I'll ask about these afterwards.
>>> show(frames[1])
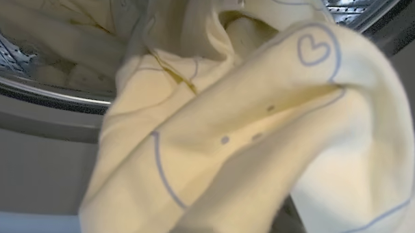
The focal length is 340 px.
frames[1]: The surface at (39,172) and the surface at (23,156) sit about 1.2 cm from each other.
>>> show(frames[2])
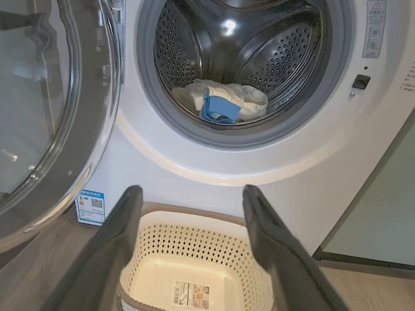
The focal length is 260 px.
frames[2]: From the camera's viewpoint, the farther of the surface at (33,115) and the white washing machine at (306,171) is the white washing machine at (306,171).
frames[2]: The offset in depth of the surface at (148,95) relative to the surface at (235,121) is -9.8 cm.
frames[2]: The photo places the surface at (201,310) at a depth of 55.4 cm.
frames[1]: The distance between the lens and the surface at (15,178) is 17.2 cm.
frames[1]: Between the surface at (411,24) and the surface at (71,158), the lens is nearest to the surface at (411,24).
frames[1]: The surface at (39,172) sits 18.0 cm from the camera.
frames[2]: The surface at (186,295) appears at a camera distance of 57.7 cm.
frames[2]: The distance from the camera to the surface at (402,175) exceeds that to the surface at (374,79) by 8.9 cm.
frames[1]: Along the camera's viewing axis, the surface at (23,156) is 18.2 cm out.
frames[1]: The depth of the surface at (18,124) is 19.3 cm.
